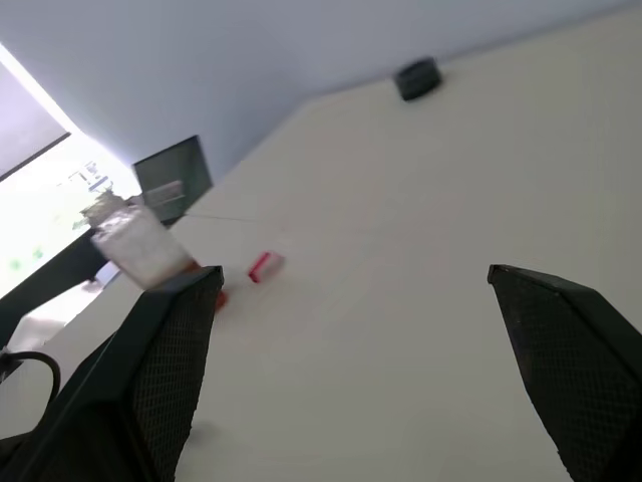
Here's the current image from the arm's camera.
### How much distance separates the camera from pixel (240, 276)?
approximately 46.1 centimetres

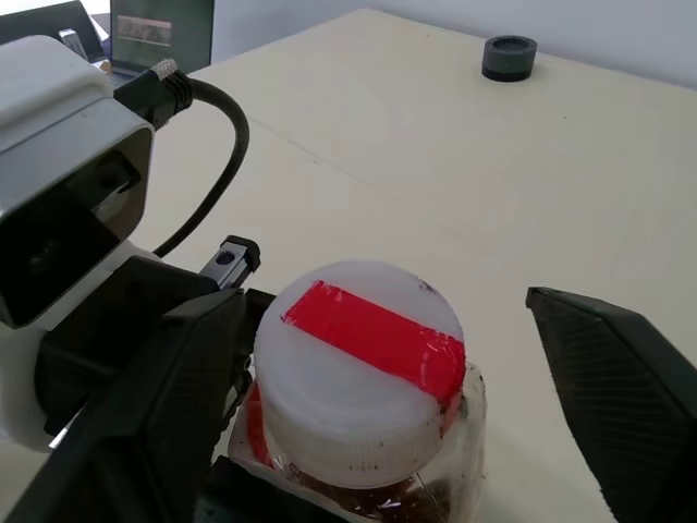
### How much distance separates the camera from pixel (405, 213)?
approximately 38.0 centimetres

